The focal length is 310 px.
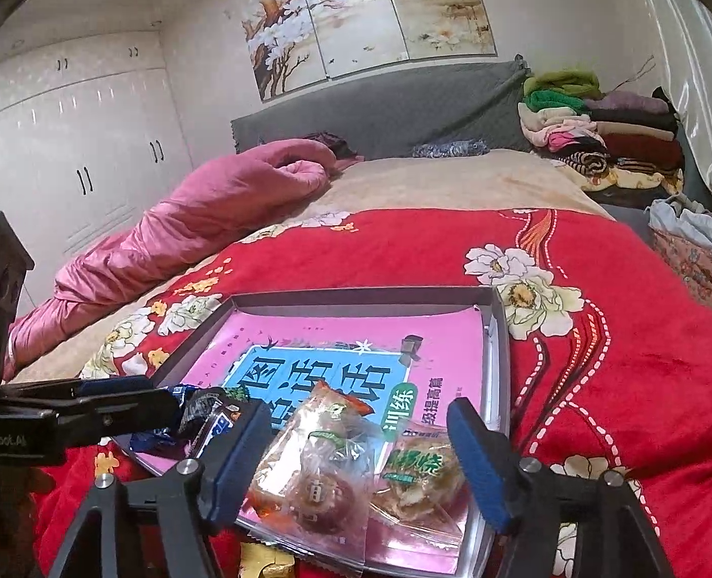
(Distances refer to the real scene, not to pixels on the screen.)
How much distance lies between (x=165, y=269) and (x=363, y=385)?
67.3cm

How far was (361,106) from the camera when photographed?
1815 mm

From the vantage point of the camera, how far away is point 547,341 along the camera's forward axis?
0.211m

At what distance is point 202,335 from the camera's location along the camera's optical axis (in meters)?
0.317

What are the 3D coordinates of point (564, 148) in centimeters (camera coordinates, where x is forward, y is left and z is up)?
(111.2, -96.3, 69.5)

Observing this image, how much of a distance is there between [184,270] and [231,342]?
0.504 metres

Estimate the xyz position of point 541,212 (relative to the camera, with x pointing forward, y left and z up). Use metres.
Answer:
(0.461, -0.320, 0.142)

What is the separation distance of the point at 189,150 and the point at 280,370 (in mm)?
3079

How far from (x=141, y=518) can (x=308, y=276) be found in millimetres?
391

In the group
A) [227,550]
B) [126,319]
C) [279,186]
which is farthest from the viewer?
[279,186]

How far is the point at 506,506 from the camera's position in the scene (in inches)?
2.20

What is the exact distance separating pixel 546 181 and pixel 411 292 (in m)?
0.728

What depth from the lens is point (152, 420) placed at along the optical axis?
11.1cm

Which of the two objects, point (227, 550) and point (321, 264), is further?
point (321, 264)

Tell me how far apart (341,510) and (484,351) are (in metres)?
0.158

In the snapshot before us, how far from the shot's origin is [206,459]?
0.069m

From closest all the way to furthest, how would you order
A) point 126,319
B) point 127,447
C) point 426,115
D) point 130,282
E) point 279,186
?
1. point 127,447
2. point 126,319
3. point 130,282
4. point 279,186
5. point 426,115

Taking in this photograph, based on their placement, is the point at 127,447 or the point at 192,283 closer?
the point at 127,447

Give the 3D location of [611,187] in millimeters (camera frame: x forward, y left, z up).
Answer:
(997, -1140, 500)

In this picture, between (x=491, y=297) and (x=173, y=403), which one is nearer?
(x=173, y=403)

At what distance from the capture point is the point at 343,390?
8.86 inches

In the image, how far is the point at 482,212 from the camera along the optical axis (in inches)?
20.75

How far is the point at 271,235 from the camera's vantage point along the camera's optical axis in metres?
0.676
